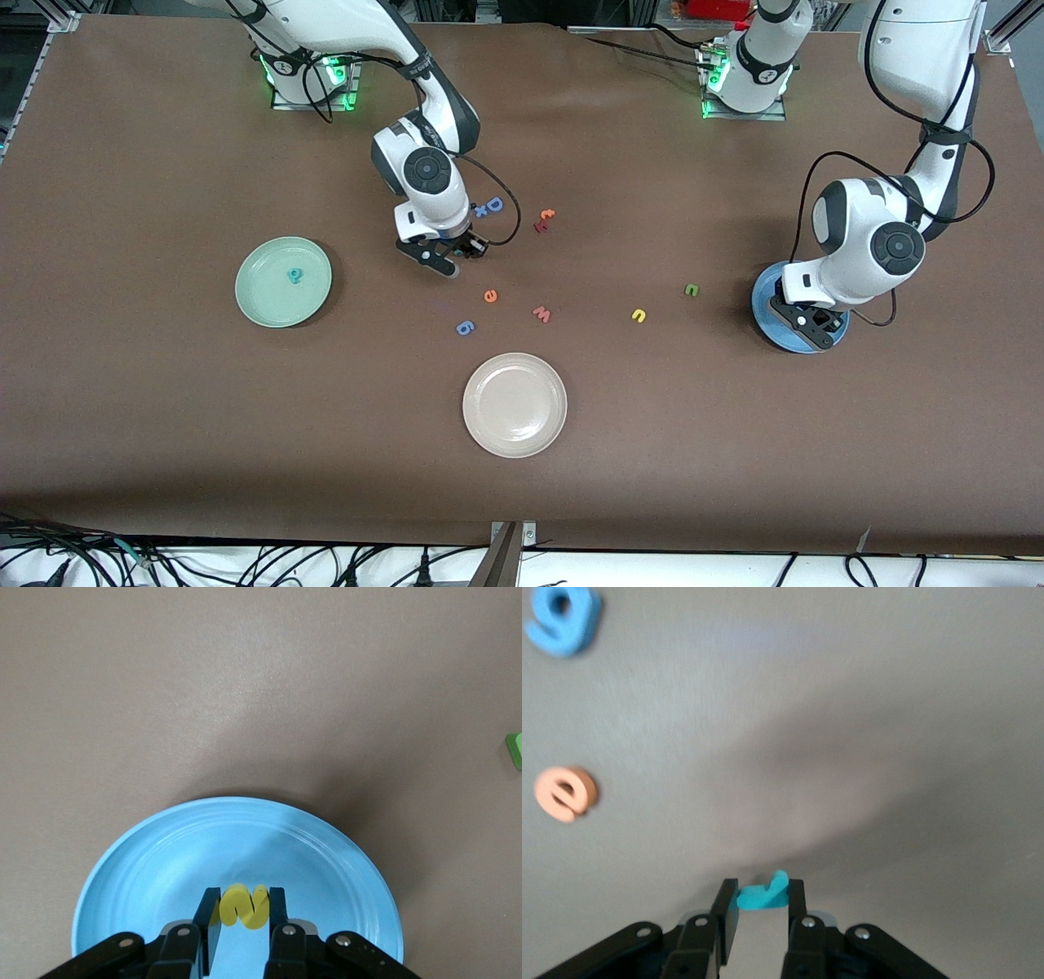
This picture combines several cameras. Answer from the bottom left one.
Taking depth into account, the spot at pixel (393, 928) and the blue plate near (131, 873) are 6.4 inches apart.
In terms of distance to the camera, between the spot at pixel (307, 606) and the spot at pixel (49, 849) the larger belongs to the spot at pixel (49, 849).
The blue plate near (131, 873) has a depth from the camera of 7.8 inches.
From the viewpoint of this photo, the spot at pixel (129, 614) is 7.1 inches away.
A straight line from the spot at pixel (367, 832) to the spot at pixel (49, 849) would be 8.1 inches long.
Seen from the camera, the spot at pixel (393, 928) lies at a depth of 7.3 inches.
